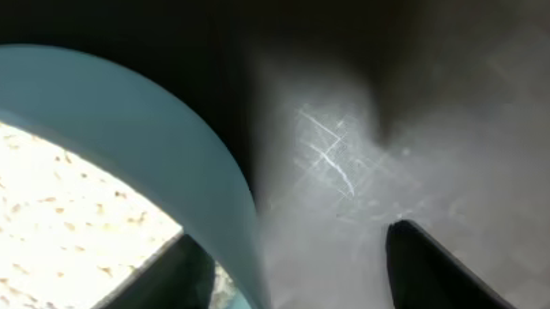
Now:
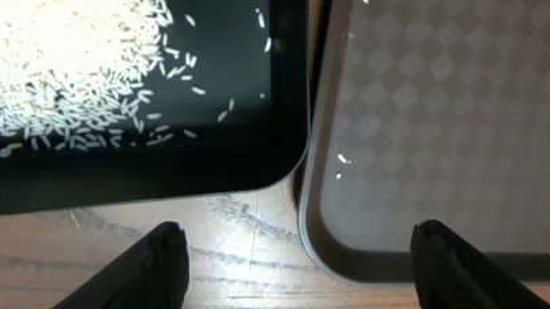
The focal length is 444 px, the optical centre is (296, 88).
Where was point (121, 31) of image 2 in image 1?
out of view
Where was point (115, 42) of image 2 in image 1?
out of view
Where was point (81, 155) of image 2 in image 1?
out of view
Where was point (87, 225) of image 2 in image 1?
out of view
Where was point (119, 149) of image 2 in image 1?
out of view
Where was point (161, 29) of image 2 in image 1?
out of view
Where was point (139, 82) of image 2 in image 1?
out of view
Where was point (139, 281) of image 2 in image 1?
on the gripper
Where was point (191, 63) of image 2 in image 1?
out of view
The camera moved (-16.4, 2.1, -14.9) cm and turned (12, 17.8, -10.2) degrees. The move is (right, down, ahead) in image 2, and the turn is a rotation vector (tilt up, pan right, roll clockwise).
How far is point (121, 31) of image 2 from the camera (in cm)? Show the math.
Match in image 1: out of view, so can't triangulate
Depth by eye ~ 20.0 cm
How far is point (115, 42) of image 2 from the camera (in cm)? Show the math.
Match in image 1: out of view, so can't triangulate
Depth by eye ~ 20.0 cm
